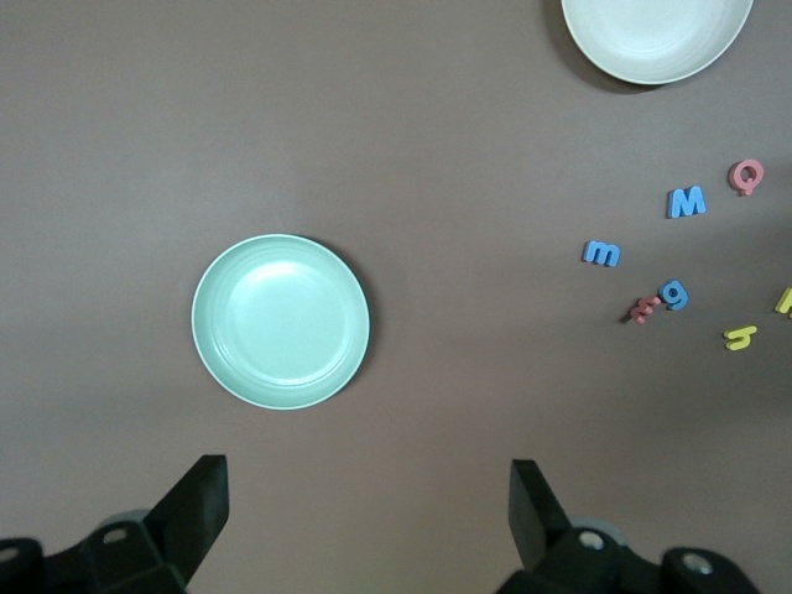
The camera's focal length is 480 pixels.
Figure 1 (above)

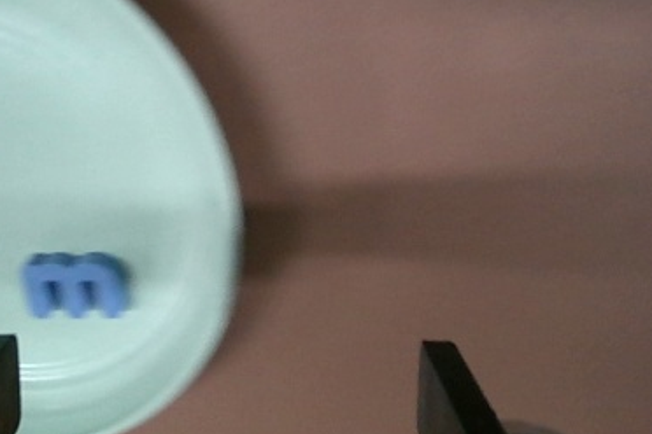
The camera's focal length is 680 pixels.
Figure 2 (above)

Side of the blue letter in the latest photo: left.
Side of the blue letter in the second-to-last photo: right.
